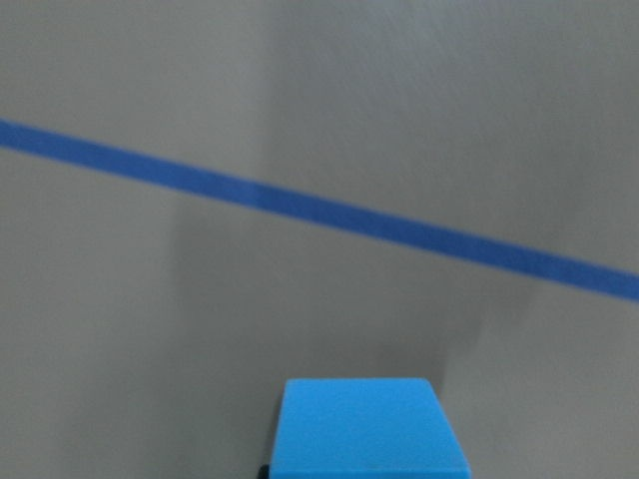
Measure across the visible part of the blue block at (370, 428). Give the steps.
Actual size ≈ 4.7 cm
Endpoints: (278, 428), (450, 428)
Size in pixels = 450 − 278 = 172 px
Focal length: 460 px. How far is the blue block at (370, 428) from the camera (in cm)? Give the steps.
Distance = focal length × actual size / size in pixels = 460 × 4.7 / 172 = 12.6 cm
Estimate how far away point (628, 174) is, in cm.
17.7
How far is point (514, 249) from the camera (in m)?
0.180
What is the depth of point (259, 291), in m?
0.186
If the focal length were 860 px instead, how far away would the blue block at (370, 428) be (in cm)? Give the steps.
Distance = focal length × actual size / size in pixels = 860 × 4.7 / 172 = 23.5 cm
